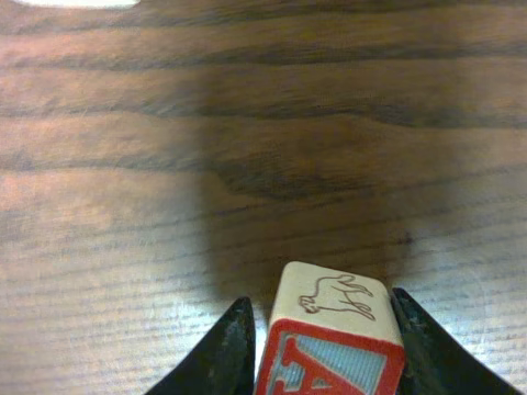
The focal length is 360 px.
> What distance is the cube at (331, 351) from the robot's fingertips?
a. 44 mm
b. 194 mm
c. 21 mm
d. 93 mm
c. 21 mm
